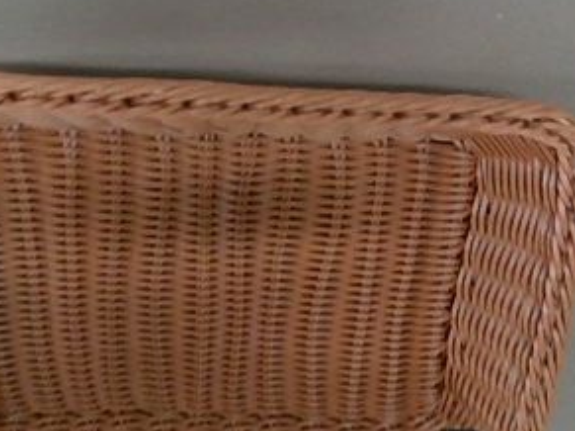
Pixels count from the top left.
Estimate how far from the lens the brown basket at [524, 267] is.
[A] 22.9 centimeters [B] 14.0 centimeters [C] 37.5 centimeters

[C] 37.5 centimeters

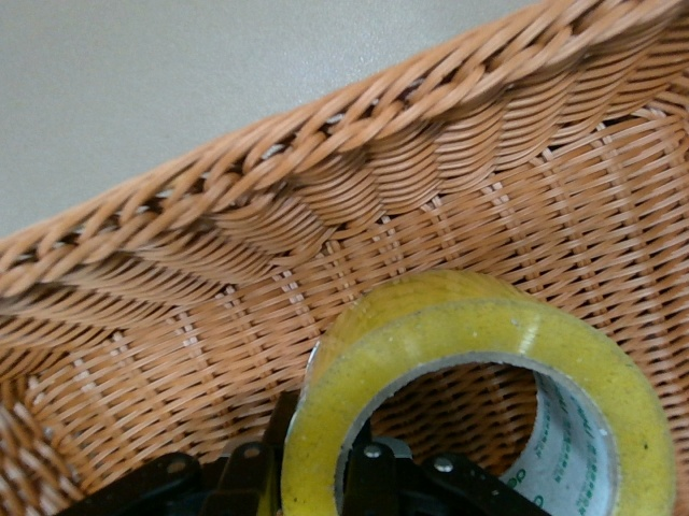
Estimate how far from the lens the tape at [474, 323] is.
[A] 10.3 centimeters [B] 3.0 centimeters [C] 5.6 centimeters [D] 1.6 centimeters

[A] 10.3 centimeters

